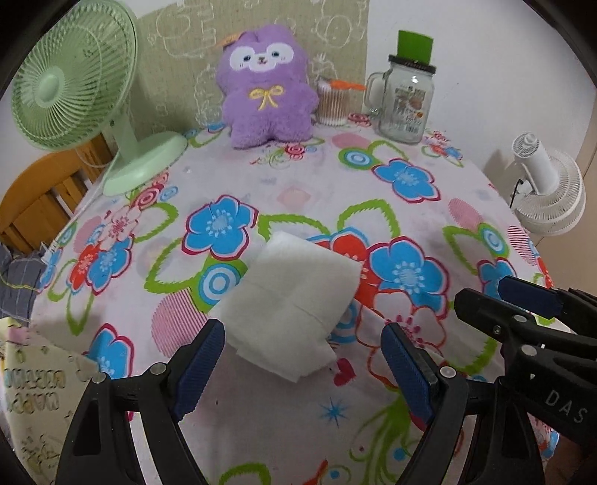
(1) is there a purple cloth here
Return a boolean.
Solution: False
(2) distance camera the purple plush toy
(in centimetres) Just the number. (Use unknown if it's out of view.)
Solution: 23.3
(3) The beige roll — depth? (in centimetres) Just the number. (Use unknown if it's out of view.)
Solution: unknown
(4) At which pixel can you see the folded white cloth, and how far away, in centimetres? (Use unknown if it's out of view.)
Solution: column 291, row 299, 13.5 cm
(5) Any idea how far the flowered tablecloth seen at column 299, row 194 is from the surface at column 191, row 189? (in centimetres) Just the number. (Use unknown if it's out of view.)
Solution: 13.0
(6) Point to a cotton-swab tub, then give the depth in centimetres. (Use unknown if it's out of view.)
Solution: column 332, row 101, 29.3 cm
